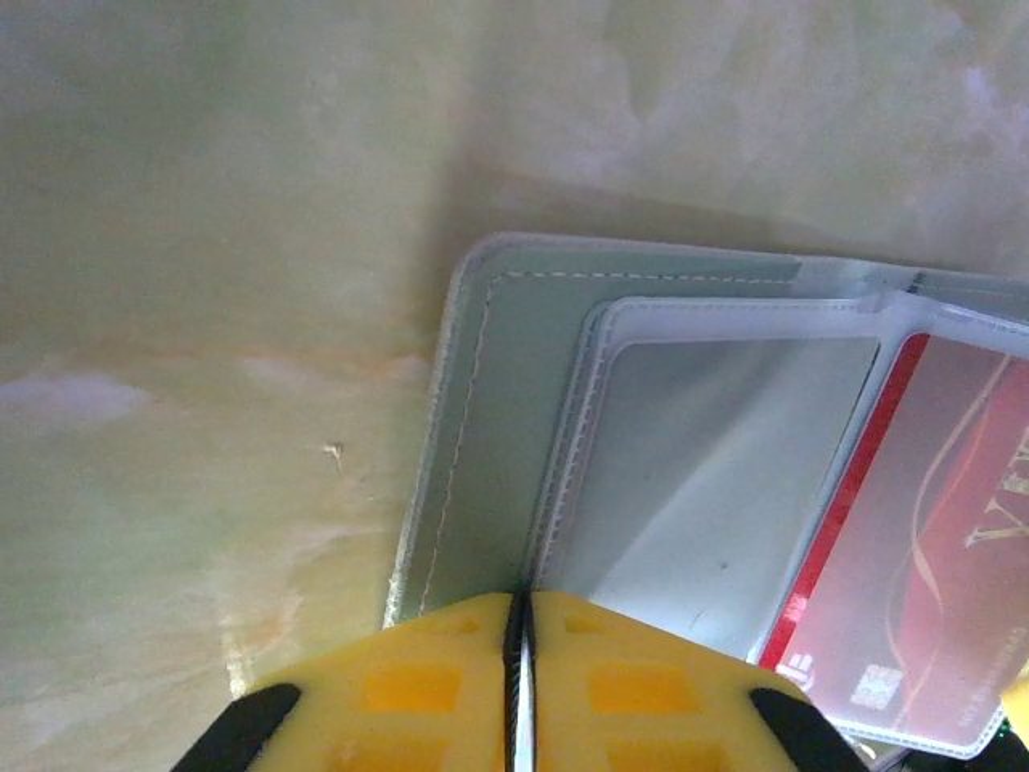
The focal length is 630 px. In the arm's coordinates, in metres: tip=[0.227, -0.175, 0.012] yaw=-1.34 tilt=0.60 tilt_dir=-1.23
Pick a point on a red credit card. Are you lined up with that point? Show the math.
Red credit card: at (949, 533)
Spot straight below the gripper: (521, 583)
Offset right in the image ≈ 0.084 m
Offset up in the image ≈ -0.010 m, after correcting for the viewing angle (in raw pixels, the point is above the landing spot)
Image right, in the arm's axes = (cos(yaw), sin(yaw)) = (cos(-1.34), sin(-1.34)) = (0.229, -0.973)
Image up, in the arm's axes = (-sin(yaw), cos(yaw)) = (0.973, 0.229)
Move = offset right × image right + offset up × image up = 0.084 × (0.229, -0.973) + (-0.010) × (0.973, 0.229) = (0.010, -0.084) m
New position = tip + move = (0.227, -0.175) + (0.010, -0.084) = (0.237, -0.259) m
Length of the move = √(0.010² + (-0.084)²) = 0.085 m
Lined up (within 0.02 m)? 0.085 ≥ 0.02, so no
